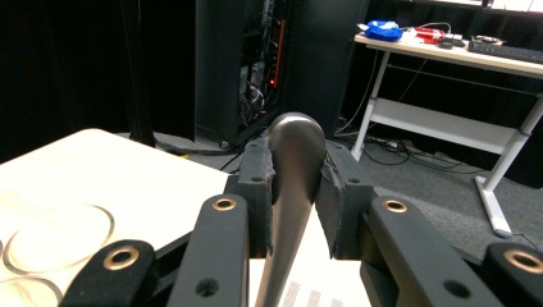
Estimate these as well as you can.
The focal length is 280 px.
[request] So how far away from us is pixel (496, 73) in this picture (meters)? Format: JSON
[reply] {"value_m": 1.42}
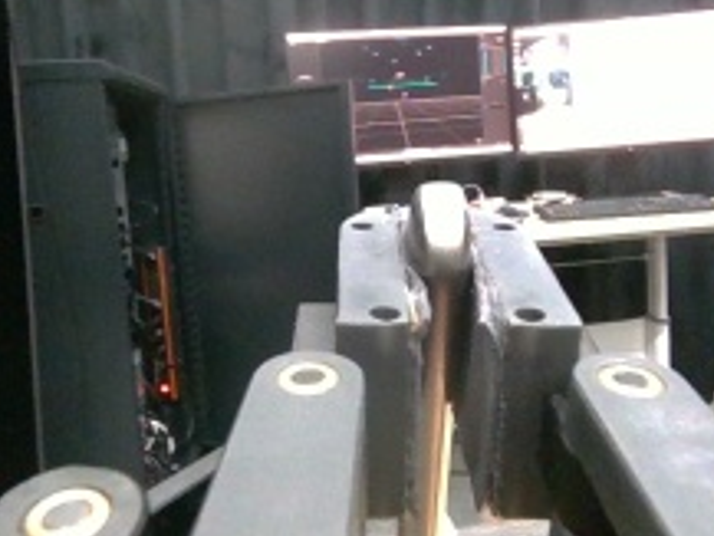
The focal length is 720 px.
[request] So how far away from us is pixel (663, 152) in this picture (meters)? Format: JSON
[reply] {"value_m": 2.14}
